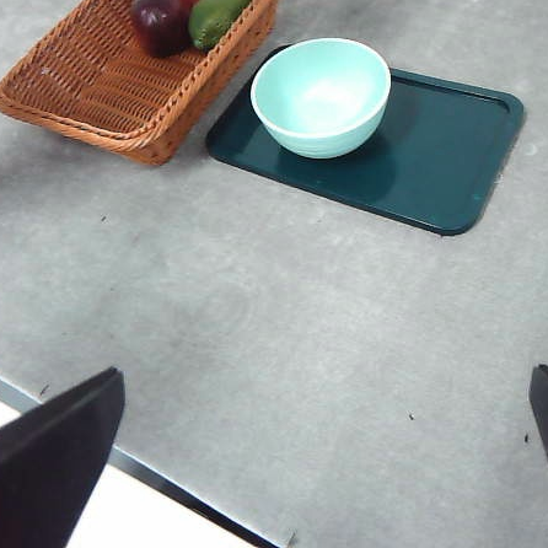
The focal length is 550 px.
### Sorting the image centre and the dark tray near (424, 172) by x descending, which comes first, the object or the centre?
the object

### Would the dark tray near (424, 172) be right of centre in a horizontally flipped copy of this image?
no

